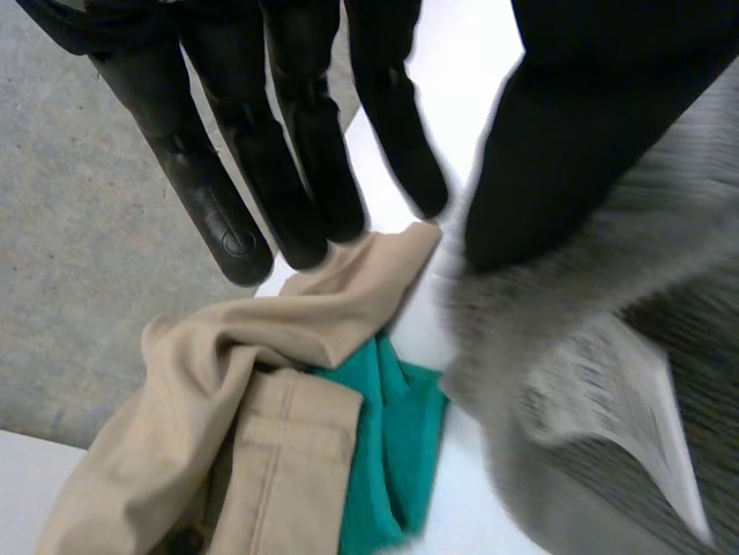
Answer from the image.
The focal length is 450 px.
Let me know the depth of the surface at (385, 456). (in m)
Around 0.211 m.
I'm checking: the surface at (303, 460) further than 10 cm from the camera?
yes
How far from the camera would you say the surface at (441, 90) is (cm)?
I'd estimate 39.7 cm.
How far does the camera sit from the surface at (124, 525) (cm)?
It's roughly 18.0 cm from the lens.
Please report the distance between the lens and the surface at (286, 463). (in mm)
Approximately 207 mm.
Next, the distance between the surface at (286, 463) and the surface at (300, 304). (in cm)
The distance is about 9.6 cm.
